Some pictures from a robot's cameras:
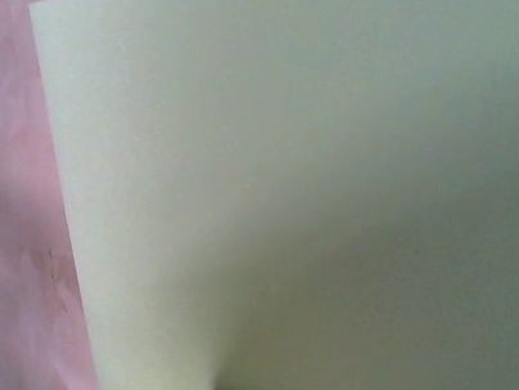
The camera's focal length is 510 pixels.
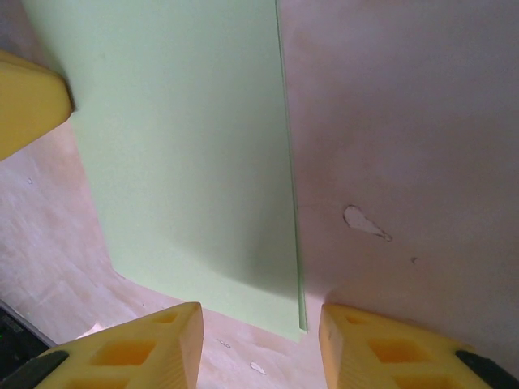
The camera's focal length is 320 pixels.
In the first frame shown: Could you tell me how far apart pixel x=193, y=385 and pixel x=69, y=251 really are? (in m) 0.053
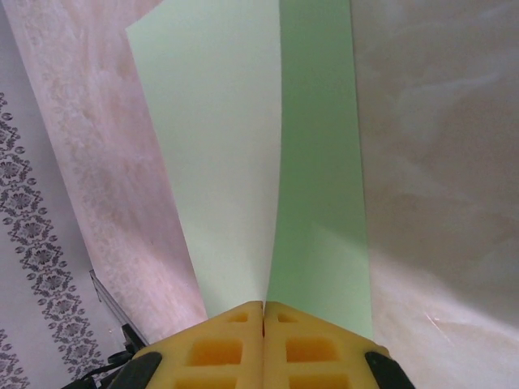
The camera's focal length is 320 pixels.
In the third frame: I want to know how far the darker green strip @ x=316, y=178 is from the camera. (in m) 0.108
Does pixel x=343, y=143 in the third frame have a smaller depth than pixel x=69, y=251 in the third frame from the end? Yes.
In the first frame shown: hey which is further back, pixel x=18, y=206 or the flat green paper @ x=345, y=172 pixel x=18, y=206
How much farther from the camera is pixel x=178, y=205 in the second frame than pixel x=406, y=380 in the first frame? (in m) 0.038
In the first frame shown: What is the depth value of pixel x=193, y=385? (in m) 0.095
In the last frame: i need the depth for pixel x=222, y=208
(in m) 0.166
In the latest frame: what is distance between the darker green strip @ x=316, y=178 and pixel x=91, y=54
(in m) 0.232
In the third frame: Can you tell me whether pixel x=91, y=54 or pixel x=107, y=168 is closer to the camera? pixel x=91, y=54
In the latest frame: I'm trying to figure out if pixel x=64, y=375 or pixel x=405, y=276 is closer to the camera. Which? pixel x=405, y=276
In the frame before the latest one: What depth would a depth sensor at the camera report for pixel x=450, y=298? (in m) 0.069
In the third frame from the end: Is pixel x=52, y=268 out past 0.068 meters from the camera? Yes.
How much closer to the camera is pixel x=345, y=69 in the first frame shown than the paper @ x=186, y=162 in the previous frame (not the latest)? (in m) 0.026
